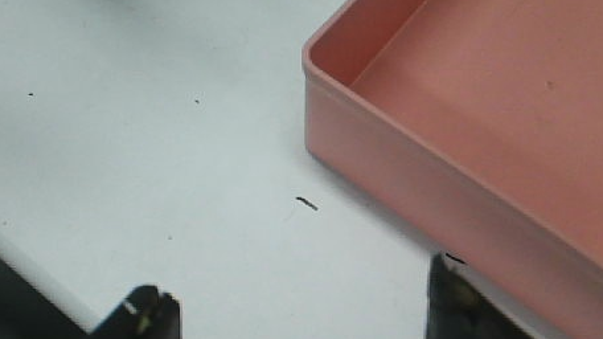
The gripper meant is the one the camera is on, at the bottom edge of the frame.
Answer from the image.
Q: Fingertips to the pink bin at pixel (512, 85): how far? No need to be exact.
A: Close to 15 in.
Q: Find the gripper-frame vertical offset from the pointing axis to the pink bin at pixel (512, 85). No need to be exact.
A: Move 2 in down.
